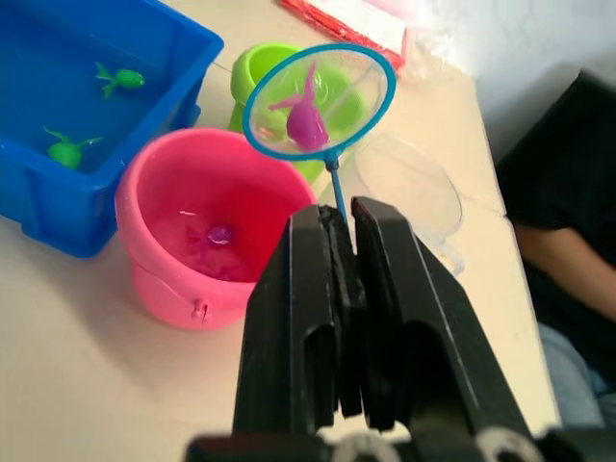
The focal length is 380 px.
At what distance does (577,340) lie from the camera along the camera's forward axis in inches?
31.58

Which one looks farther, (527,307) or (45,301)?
(527,307)

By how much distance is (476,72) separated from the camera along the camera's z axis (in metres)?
0.780

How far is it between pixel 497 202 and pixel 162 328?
1.551ft

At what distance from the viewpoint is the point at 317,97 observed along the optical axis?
177 mm

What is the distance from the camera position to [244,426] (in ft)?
0.207

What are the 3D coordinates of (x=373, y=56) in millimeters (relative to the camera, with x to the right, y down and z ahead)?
(31, -81, 178)

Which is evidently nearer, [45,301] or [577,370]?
[45,301]

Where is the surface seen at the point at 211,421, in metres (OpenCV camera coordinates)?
(-0.058, 0.115, 0.223)

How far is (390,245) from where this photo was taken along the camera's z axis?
0.221 ft

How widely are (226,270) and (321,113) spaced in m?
0.136

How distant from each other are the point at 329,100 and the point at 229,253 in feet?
0.455

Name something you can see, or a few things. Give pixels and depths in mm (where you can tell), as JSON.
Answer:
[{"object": "pink fish", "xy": [305, 118], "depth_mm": 177}, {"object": "net", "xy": [320, 101]}]

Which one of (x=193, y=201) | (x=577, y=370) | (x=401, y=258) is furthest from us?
(x=577, y=370)

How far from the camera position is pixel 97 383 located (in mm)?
209

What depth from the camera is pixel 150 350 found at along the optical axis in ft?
0.753

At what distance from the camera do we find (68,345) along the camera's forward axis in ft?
0.698
